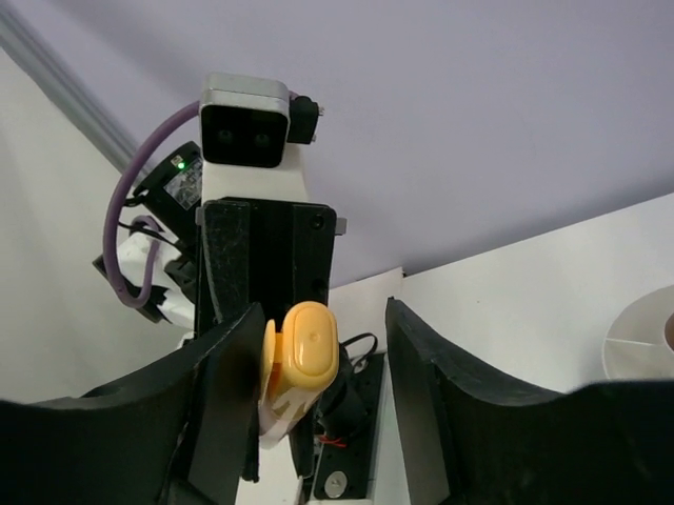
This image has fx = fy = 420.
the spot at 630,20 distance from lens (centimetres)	44.9
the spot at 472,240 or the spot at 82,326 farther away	spot at 82,326
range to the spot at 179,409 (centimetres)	6.9
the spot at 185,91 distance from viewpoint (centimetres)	60.5
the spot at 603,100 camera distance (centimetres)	50.4
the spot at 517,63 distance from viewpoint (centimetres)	49.7
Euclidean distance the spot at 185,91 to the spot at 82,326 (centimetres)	74.9
